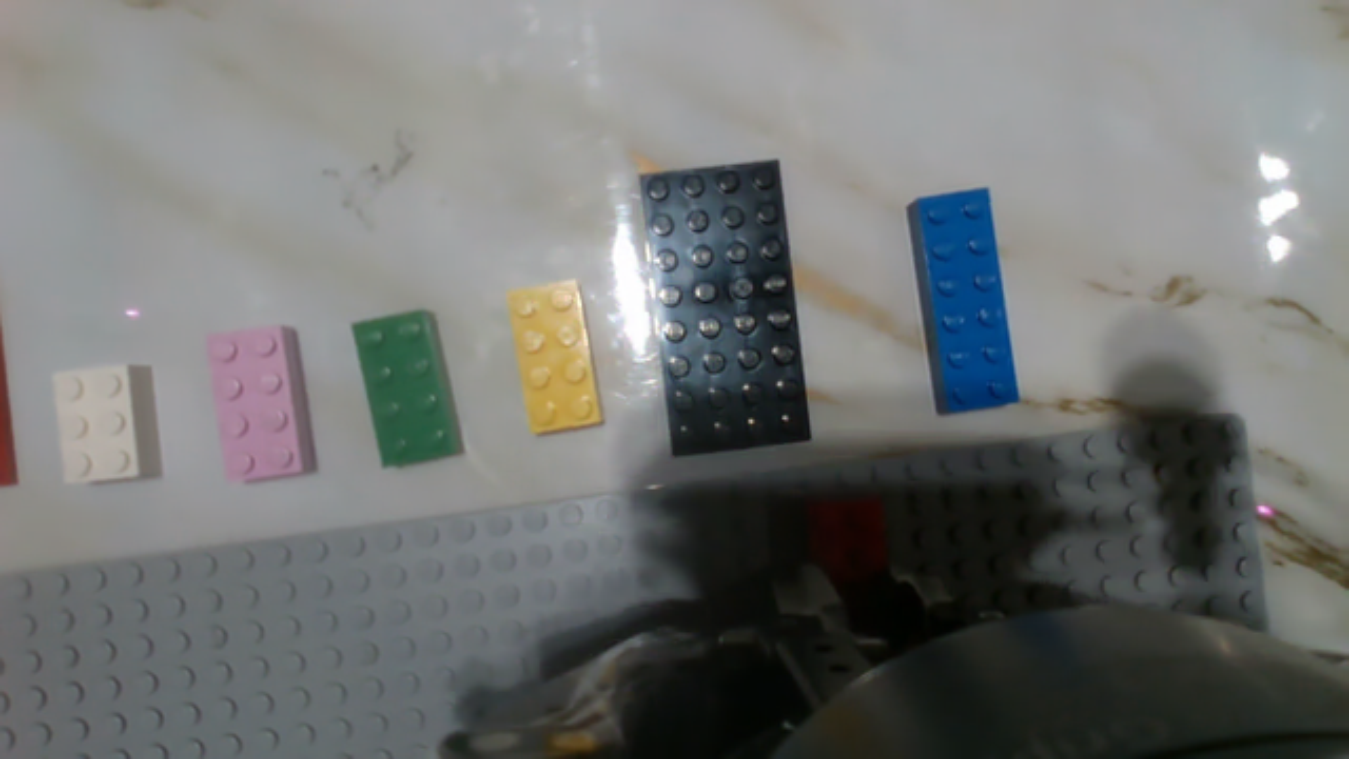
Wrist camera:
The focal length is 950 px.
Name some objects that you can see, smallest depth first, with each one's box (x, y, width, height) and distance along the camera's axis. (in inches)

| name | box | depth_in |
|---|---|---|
| white lego brick | [53, 365, 105, 118] | 7.9 |
| pink lego brick | [207, 327, 107, 156] | 8.0 |
| green lego brick | [352, 310, 110, 156] | 8.1 |
| yellow lego brick | [508, 280, 95, 154] | 8.2 |
| blue lego brick | [908, 190, 110, 223] | 8.3 |
| gray lego baseplate | [0, 417, 1267, 342] | 8.4 |
| black lego brick | [641, 160, 171, 295] | 8.5 |
| red lego brick | [809, 498, 80, 88] | 8.5 |

